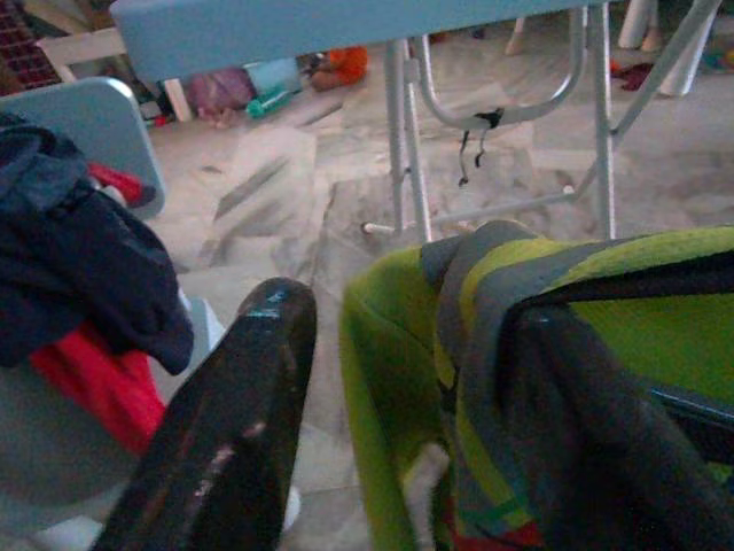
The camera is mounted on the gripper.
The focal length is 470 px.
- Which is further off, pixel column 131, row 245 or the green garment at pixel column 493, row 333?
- Pixel column 131, row 245.
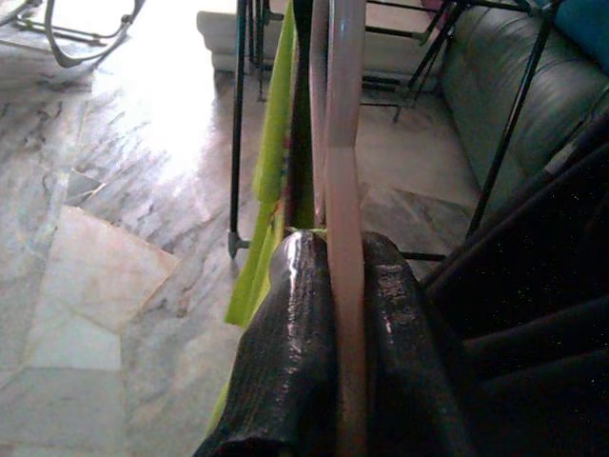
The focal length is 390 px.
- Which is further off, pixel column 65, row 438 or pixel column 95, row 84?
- Pixel column 95, row 84.
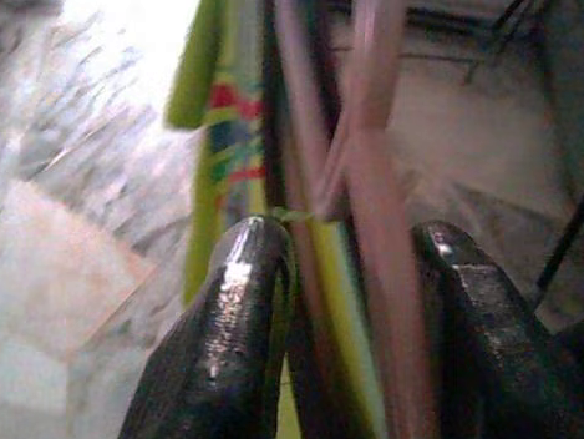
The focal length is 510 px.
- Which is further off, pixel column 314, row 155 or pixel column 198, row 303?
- Pixel column 314, row 155.
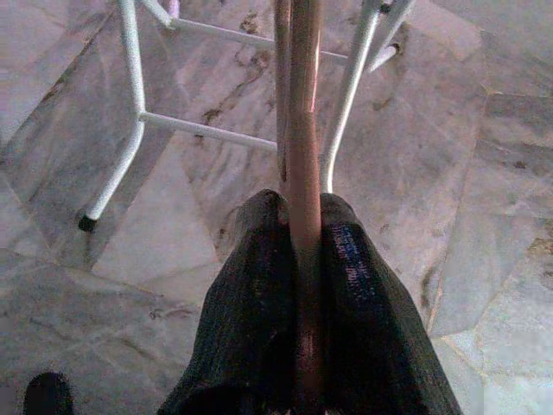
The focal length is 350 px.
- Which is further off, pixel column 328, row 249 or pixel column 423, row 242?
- Pixel column 423, row 242.
